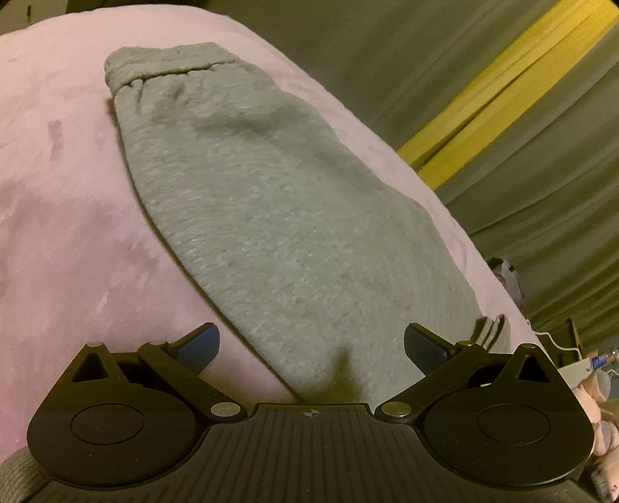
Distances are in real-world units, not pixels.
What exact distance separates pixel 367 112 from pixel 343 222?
37.49 inches

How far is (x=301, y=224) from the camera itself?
0.800 feet

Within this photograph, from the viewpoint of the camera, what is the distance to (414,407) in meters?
0.063

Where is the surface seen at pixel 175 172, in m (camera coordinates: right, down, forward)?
(-0.092, -0.060, 0.176)

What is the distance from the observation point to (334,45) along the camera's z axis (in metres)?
0.883

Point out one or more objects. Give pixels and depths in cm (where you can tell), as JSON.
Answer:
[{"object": "elastic band", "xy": [166, 64]}, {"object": "grey sweatpants", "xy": [270, 216], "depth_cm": 23.0}, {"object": "pink blanket", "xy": [58, 231]}, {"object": "yellow strip", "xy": [483, 89], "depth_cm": 76.9}]

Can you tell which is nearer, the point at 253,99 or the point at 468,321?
the point at 253,99

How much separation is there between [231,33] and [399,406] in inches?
24.10

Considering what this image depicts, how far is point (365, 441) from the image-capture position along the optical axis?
0.171 ft

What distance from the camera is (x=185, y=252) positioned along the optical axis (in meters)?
0.170

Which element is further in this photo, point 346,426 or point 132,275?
point 132,275

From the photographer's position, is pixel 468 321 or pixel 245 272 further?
pixel 468 321

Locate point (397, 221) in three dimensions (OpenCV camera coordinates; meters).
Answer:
(0.096, -0.044, 0.312)

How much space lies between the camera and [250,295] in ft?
0.607

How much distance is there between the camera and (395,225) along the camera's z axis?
0.307 meters

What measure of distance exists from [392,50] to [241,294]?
3.521 feet

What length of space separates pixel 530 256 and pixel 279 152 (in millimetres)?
1243

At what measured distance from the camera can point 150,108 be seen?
7.02 inches
